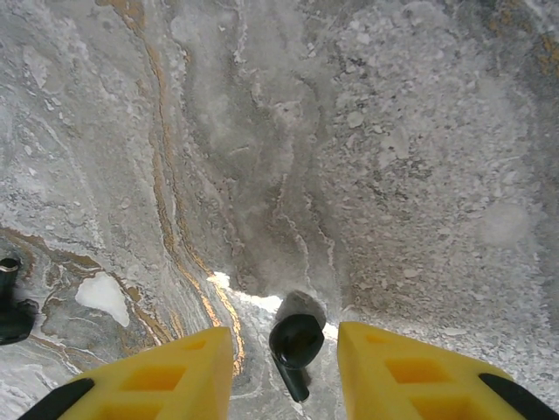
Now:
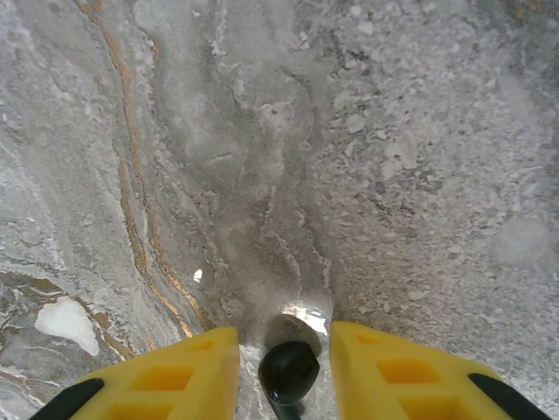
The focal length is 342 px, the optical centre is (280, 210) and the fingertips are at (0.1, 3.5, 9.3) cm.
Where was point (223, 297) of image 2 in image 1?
[239, 274]
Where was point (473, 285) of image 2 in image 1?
[462, 264]
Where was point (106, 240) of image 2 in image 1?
[139, 221]
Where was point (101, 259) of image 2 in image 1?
[135, 238]
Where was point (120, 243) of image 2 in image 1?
[152, 224]
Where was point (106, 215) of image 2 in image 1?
[141, 199]
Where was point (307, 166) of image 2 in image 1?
[313, 156]
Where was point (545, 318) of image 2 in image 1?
[528, 296]
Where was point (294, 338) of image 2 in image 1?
[301, 312]
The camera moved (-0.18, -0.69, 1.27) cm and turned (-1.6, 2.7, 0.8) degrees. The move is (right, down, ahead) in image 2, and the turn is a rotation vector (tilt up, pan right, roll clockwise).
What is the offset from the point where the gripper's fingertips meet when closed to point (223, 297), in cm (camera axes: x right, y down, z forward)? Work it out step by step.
Match in image 1: (239, 274)
Lens distortion: small
Corrected for the turn = (239, 274) rotated by (1.6, -2.7, -0.8) degrees = (224, 265)
Parallax in y = 265 − 297 = -32 px
Pixels from centre = 265 − 210 = 55 px
Depth = (focal length × move down − pixels from centre × move ahead) / parallax = (342 × (-0.69) − 55 × 1.27) / (-32) = (-235.98 − 69.85) / (-32) = -305.83 / (-32) = 9.6 cm
Right of the camera = (x − centre x) × depth / focal length = (223 − 280) × 9.6 / 342 = -1.6 cm
Down from the camera = (y − centre y) × depth / focal length = (297 − 210) × 9.6 / 342 = 2.4 cm
From the fingertips = (right, down, depth) − fingertips = (-1.6, 2.4, 9.6) − (0.1, 3.5, 9.3) = (-1.7, -1.1, 0.3) cm
Between the fingers? maybe
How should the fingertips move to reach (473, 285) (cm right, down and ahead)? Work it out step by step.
Match in image 1: (462, 264)
Lens distortion: small
Corrected for the turn = (462, 264) rotated by (1.6, -2.7, -0.8) degrees = (442, 251)
Parallax in y = 251 − 285 = -34 px
Pixels from centre = 251 − 210 = 41 px
Depth = (focal length × move down − pixels from centre × move ahead) / parallax = (342 × (-0.69) − 41 × 1.27) / (-34) = (-235.98 − 52.07) / (-34) = -288.05 / (-34) = 8.5 cm
Right of the camera = (x − centre x) × depth / focal length = (473 − 280) × 8.5 / 342 = 4.8 cm
Down from the camera = (y − centre y) × depth / focal length = (285 − 210) × 8.5 / 342 = 1.9 cm
From the fingertips = (right, down, depth) − fingertips = (4.8, 1.9, 8.5) − (0.1, 3.5, 9.3) = (4.7, -1.6, -0.8) cm
Between the fingers? maybe
